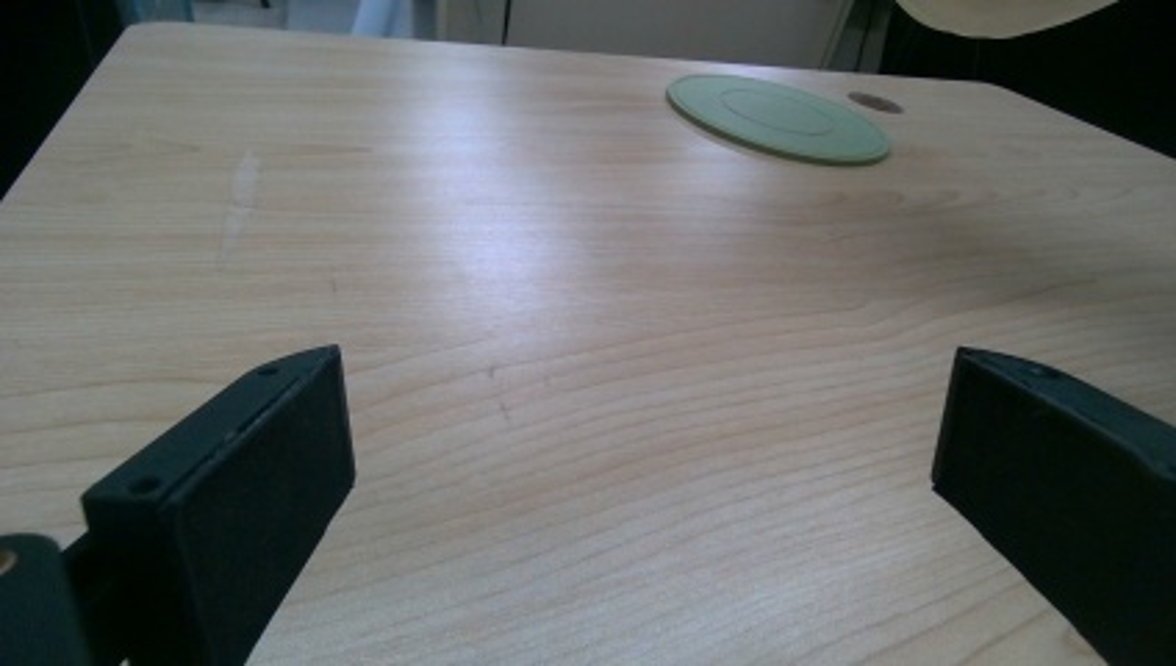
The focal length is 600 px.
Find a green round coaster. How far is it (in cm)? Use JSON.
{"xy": [761, 115], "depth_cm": 41.5}
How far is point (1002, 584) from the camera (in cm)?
15.5
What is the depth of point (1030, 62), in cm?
121.3
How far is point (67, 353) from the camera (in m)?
0.163
